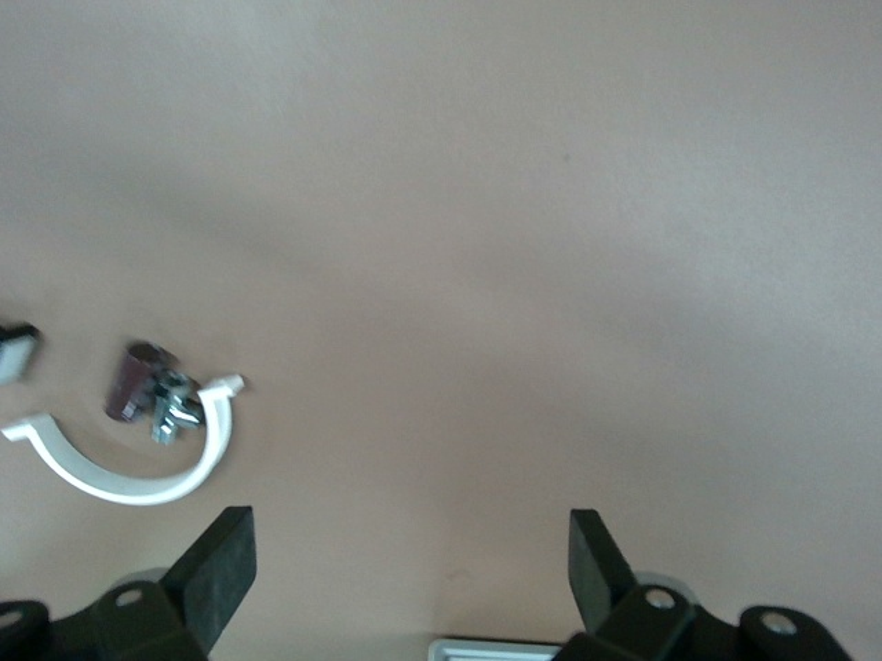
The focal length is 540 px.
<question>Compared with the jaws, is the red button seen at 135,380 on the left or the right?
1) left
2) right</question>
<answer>1</answer>
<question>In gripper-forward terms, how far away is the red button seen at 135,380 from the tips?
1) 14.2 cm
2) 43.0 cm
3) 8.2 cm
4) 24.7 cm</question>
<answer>4</answer>
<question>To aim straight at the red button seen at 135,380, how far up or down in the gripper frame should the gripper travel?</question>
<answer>0.6 cm up</answer>
